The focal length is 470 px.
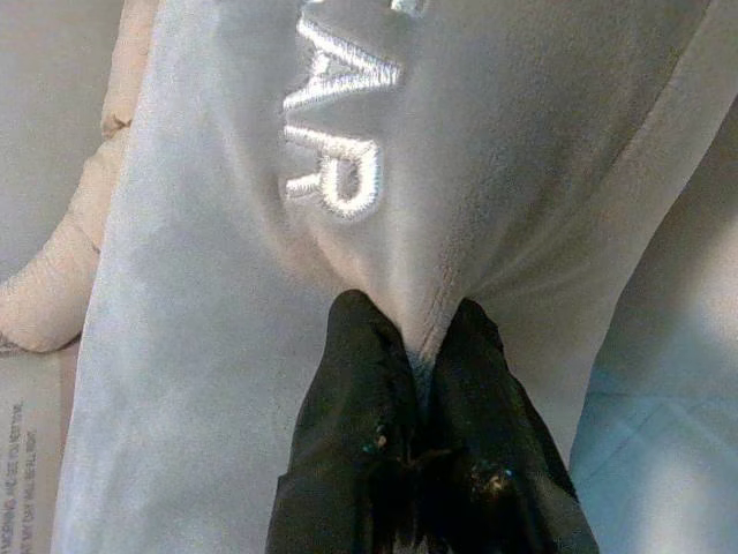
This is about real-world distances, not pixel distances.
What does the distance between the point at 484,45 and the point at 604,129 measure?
0.02m

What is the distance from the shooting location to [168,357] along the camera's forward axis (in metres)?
0.13

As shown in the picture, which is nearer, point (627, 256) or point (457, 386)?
point (457, 386)

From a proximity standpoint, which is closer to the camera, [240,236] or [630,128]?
[630,128]

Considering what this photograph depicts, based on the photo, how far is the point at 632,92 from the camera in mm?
70

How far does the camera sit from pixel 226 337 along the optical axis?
0.12 metres

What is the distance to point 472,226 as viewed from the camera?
2.83 inches

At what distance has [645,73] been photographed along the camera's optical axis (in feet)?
0.23

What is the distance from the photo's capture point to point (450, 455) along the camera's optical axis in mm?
62

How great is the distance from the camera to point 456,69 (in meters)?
0.07

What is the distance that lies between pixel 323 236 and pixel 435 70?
0.128 feet

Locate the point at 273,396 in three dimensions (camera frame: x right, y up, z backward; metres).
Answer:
(-0.022, -0.029, -0.112)

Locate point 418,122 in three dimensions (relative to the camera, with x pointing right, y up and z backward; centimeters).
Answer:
(0.8, 2.4, -7.5)

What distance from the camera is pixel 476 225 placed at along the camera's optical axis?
0.07m

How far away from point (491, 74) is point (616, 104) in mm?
20

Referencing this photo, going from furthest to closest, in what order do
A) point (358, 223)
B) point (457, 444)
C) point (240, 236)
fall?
point (240, 236) > point (358, 223) > point (457, 444)

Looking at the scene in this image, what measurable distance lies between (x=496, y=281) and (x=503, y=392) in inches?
0.81

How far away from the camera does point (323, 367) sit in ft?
0.23

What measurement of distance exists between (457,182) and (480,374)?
2.9cm

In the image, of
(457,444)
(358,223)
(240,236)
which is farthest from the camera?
(240,236)

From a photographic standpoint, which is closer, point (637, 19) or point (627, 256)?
point (637, 19)

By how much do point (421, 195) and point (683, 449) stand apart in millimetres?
130

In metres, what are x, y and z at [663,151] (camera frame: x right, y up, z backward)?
(0.049, 0.020, -0.077)
